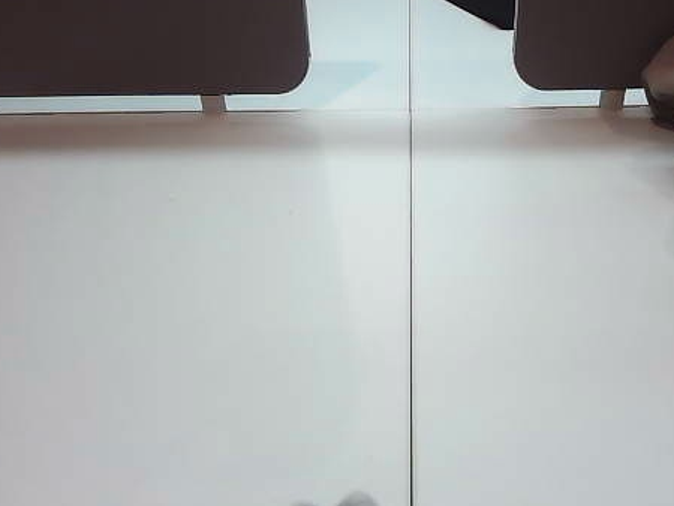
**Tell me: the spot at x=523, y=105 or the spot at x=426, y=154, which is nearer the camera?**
The spot at x=426, y=154

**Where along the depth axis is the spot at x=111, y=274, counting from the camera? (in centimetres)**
44.6 cm

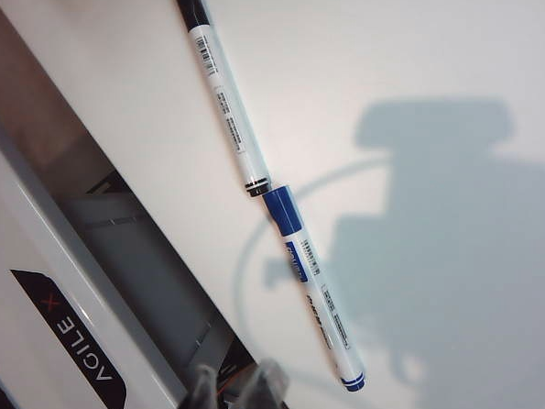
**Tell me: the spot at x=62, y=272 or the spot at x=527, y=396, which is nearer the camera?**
The spot at x=527, y=396

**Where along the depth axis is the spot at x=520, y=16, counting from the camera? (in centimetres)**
23.9 cm

